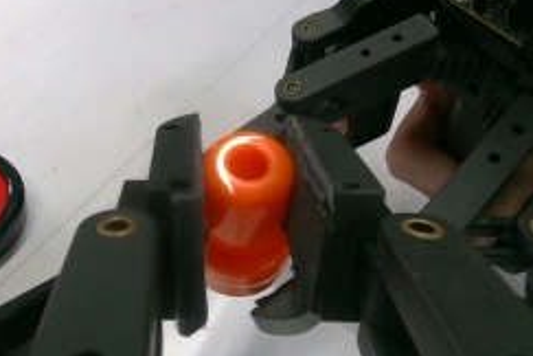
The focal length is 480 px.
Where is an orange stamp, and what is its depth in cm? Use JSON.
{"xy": [248, 212], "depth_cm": 9.4}
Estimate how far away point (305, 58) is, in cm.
15.4
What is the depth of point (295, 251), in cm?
9.6
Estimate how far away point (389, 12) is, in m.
0.15
